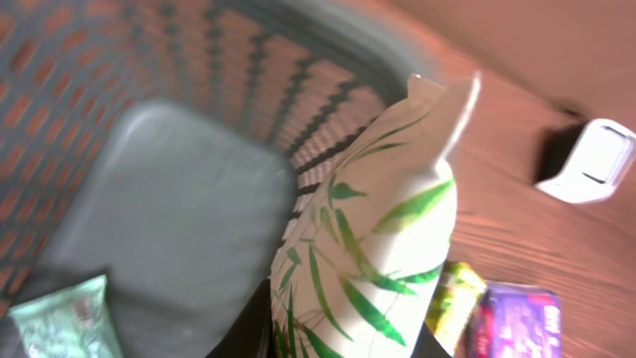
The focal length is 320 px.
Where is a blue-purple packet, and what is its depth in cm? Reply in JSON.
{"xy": [515, 326], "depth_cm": 44.8}
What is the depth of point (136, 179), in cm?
38.0
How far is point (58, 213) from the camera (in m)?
0.338
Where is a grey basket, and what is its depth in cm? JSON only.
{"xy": [186, 105], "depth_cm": 39.0}
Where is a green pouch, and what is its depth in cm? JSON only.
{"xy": [63, 319], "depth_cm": 32.5}
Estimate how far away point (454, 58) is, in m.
0.545
